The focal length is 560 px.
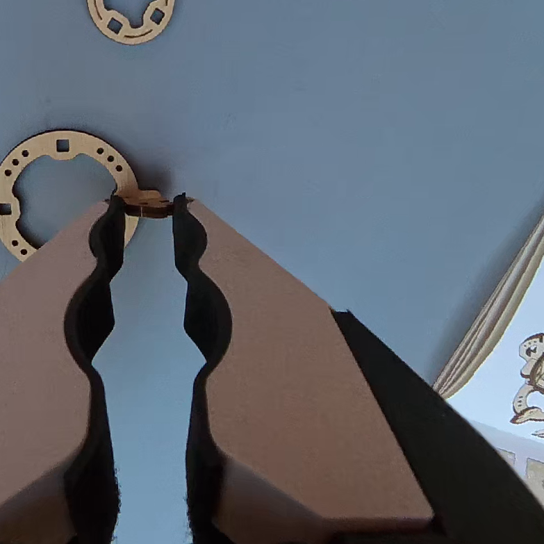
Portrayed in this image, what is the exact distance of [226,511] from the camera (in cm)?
7.3

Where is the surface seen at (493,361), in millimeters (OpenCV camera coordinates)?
(69, 29, 206)

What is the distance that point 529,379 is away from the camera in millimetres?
214

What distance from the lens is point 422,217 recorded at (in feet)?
0.620

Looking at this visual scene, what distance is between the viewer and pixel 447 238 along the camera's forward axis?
0.641 ft

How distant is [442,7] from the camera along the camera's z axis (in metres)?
0.165

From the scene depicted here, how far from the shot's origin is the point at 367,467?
0.075m

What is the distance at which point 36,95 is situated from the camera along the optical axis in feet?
0.442

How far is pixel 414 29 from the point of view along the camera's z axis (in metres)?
0.164

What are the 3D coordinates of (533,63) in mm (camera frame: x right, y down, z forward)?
(73, -61, 181)

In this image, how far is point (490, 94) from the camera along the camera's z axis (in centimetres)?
18.0
